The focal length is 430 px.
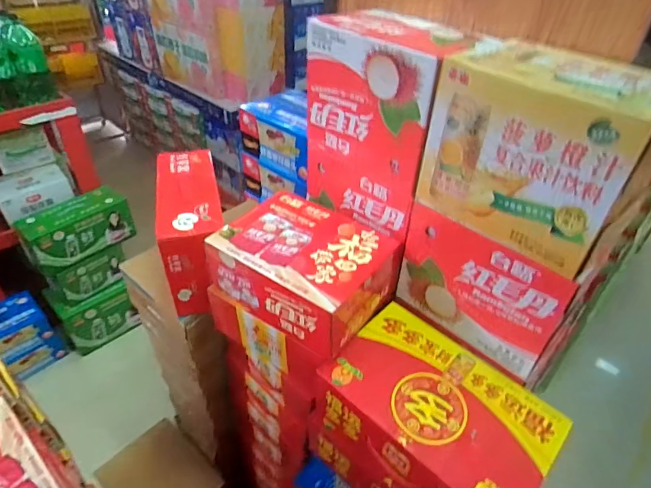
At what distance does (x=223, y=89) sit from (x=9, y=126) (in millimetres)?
1002

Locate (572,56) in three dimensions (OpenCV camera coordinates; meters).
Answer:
(0.330, -0.250, 0.563)

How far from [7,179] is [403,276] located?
179.8 centimetres

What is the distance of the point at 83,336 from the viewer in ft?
6.288

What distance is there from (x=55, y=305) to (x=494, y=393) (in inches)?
72.71

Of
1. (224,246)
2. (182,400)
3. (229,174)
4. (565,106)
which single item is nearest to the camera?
(565,106)

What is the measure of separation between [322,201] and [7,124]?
1.424 m

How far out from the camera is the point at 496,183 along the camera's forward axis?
0.559m

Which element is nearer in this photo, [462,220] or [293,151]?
[462,220]

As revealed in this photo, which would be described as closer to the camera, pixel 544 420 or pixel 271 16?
pixel 544 420

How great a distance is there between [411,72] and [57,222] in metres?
1.610

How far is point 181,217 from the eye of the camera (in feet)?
2.663

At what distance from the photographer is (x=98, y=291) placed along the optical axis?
1.919 meters

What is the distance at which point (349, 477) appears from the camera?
743mm

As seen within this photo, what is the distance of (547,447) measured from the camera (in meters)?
0.592

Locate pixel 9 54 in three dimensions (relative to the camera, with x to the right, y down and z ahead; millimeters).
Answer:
(-1105, -663, 1520)

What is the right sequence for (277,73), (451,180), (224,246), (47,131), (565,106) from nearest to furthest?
1. (565,106)
2. (451,180)
3. (224,246)
4. (47,131)
5. (277,73)

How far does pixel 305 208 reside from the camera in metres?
0.814

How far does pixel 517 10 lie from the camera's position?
622 millimetres

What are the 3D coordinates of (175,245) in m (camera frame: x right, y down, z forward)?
(-0.275, 0.003, 0.787)

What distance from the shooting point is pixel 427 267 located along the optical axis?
71.6 cm

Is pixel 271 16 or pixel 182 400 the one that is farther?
pixel 271 16

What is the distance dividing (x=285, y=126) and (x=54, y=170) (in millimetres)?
1328
